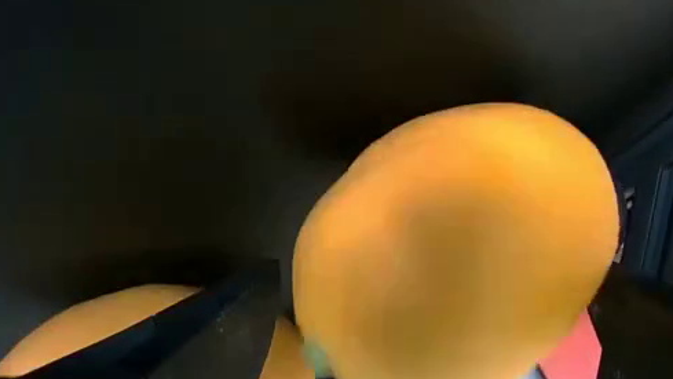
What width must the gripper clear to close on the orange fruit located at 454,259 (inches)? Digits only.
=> 3
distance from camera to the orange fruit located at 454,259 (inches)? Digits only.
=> 3
